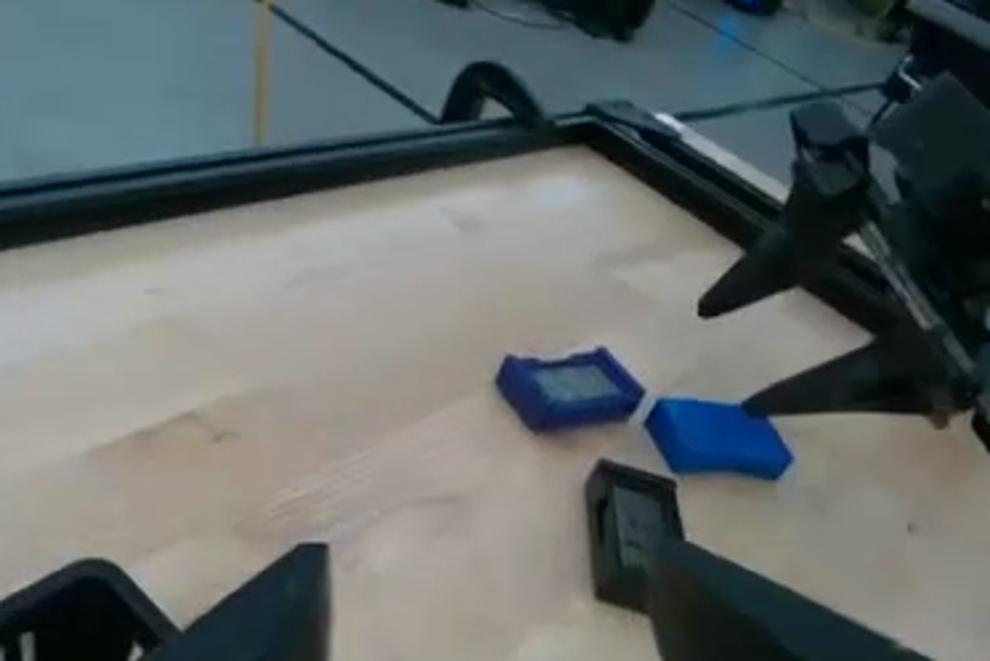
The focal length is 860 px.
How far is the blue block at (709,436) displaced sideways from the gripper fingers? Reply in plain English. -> The arm's lateral step to align the jaws with the blue block at (709,436) is 4.9 in to the right.
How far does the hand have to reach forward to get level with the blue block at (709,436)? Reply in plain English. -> Looking down the gripper's axis, the fingertips are behind the blue block at (709,436) by 10.4 in.
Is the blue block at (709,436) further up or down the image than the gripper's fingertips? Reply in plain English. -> In the image, the blue block at (709,436) appears further up.
